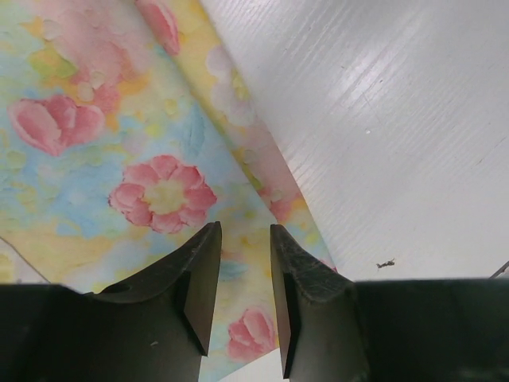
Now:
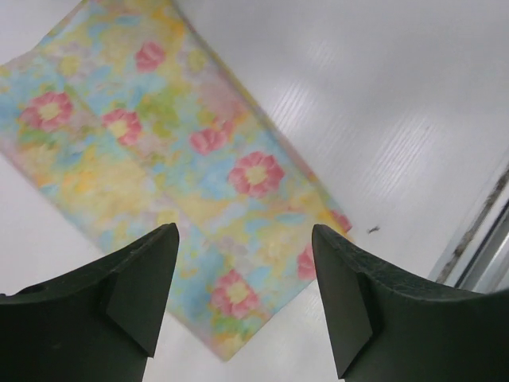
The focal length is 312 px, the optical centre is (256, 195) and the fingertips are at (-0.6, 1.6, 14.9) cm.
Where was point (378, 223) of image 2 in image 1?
[397, 254]
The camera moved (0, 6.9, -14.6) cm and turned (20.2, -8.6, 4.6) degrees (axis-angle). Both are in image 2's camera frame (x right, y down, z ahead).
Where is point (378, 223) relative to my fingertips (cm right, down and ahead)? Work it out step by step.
In image 1: (397, 254)
Lens distortion: small
Corrected for the turn = (397, 254) rotated by (-20.2, 8.6, -4.6) degrees = (496, 377)
Disparity in y = 377 - 223 = 154 px
Pixels from centre = 377 - 195 = 182 px
Depth = (focal length * move down - pixels from centre * move ahead) / disparity = (312 * 6.9 - 182 * (-14.6)) / 154 = (2152.8 - (-2657.2)) / 154 = 4810 / 154 = 31.2 cm
Right of the camera = (x - centre x) * depth / focal length = (378 - 256) * 31.2 / 312 = 12.2 cm
Down from the camera = (y - centre y) * depth / focal length = (223 - 195) * 31.2 / 312 = 2.8 cm
From the fingertips = (right, down, depth) - fingertips = (12.2, 2.8, 31.2) - (-0.6, 1.6, 14.9) = (12.8, 1.2, 16.3) cm
Would closing now pinch that exact spot? no
